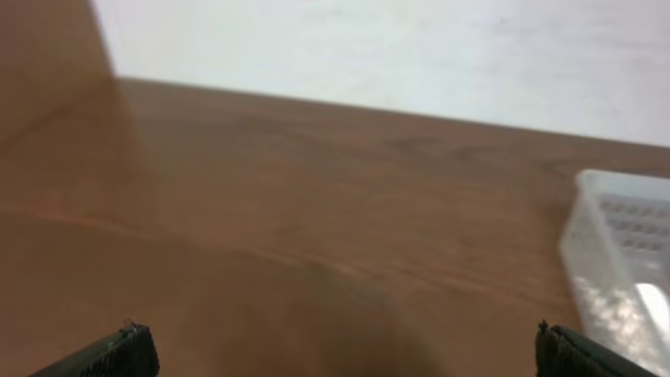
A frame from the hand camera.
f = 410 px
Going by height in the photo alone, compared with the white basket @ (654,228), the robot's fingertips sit lower.
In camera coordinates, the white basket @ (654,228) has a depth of 39.9cm.
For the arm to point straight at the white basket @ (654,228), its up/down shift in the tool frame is 12.6cm down.
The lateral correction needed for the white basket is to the right.
